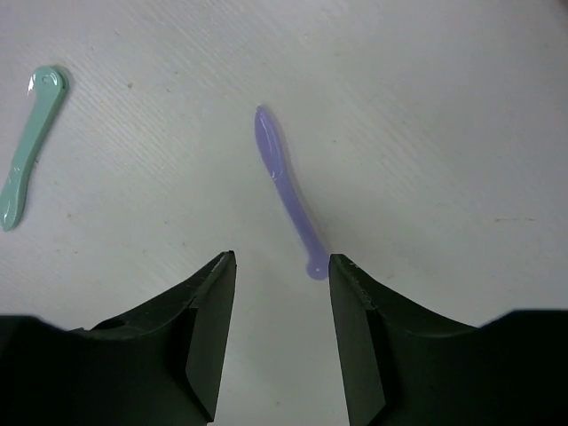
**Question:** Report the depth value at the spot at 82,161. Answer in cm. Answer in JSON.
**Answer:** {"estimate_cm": 19.6}

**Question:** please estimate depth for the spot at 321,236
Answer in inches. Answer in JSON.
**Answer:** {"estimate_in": 8.1}

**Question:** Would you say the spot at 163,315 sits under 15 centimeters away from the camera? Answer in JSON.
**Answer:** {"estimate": true}

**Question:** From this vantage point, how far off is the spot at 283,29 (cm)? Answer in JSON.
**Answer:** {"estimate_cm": 16.8}

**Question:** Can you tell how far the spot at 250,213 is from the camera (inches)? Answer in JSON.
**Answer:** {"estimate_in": 8.0}

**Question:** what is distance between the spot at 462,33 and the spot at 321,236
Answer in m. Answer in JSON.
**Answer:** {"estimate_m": 0.124}

